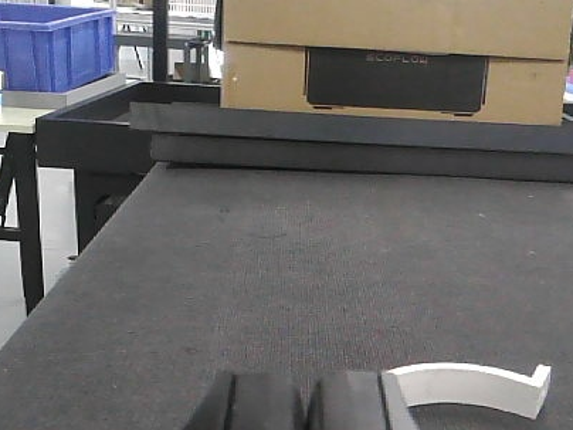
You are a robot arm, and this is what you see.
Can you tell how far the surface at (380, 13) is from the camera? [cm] 91.2
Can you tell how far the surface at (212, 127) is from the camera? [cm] 92.0
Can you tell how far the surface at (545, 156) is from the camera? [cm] 93.5
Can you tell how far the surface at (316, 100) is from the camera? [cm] 93.7
